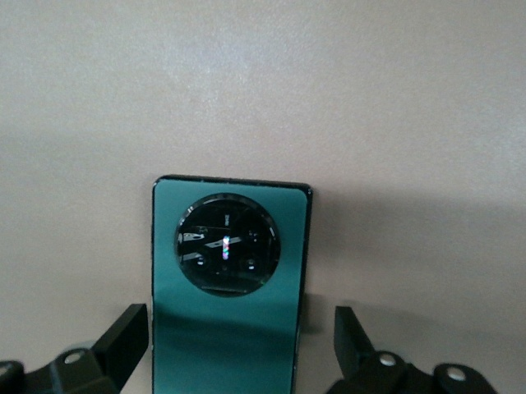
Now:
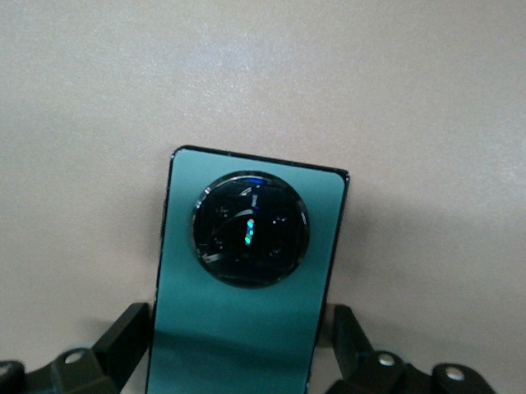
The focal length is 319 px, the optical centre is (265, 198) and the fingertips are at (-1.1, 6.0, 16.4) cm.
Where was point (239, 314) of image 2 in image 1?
[225, 316]
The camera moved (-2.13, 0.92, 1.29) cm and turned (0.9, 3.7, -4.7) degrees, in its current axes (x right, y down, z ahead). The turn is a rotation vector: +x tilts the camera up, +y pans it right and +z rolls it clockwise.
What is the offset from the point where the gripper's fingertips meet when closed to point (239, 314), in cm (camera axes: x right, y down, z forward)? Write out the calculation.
Same point in image 1: (225, 316)
Lens distortion: small
Corrected for the turn = (225, 316) rotated by (-0.9, -3.7, 4.7) degrees = (194, 318)
Shift in x = 194 - 239 = -45 px
Pixels from centre = 194 - 265 = -71 px
Depth = (focal length · move right - pixels from centre · move ahead) / shift = (319 · (-2.13) - (-71) · 1.29) / (-45) = (-679.47 - (-91.59)) / (-45) = -587.88 / (-45) = 13.1 cm
Right of the camera = (x - centre x) · depth / focal length = (239 - 265) · 13.1 / 319 = -1.1 cm
Down from the camera = (y - centre y) · depth / focal length = (314 - 198) · 13.1 / 319 = 4.8 cm
From the fingertips = (right, down, depth) - fingertips = (-1.1, 4.8, 13.1) - (-1.1, 6.0, 16.4) = (0.0, -1.2, -3.3) cm
Between the fingers? maybe
